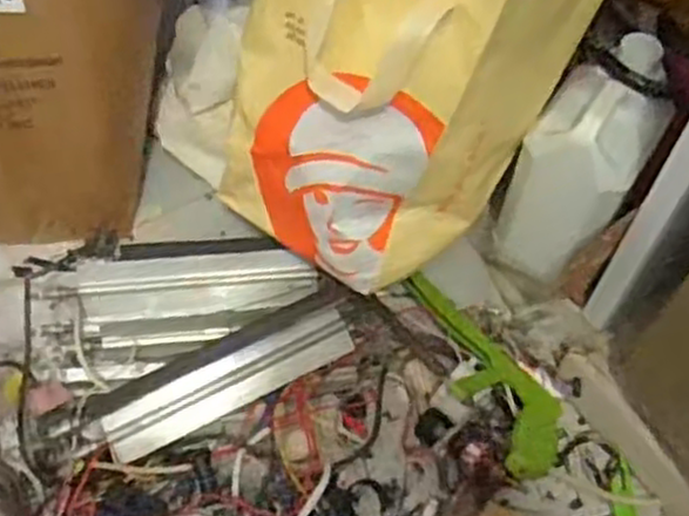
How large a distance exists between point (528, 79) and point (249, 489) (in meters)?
0.46

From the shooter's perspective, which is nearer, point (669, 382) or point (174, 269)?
point (669, 382)

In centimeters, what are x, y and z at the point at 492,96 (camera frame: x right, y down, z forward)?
(12.4, -13.6, 70.0)

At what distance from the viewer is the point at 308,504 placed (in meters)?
0.81

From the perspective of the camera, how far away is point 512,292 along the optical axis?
3.116ft

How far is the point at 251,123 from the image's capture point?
0.81 m

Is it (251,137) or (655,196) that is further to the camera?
(251,137)

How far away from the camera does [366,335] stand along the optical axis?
0.89 m

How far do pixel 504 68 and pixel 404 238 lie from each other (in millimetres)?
197

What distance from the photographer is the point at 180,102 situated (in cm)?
105.1

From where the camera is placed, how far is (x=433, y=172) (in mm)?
747

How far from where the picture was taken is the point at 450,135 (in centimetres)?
71.1

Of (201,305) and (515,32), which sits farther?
(201,305)

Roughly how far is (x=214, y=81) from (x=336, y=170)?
34.2 cm

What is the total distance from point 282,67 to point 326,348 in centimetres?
29.2

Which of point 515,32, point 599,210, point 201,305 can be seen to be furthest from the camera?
point 201,305

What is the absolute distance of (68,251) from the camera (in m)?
0.96

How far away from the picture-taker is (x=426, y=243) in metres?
0.82

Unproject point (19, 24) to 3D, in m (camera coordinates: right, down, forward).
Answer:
(-0.292, -0.210, 0.735)

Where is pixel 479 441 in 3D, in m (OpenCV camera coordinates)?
(0.129, 0.176, 0.811)

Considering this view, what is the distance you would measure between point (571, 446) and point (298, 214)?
0.36 metres

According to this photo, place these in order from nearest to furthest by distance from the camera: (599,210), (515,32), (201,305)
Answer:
(515,32) < (599,210) < (201,305)

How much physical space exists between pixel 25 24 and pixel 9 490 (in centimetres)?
44.2
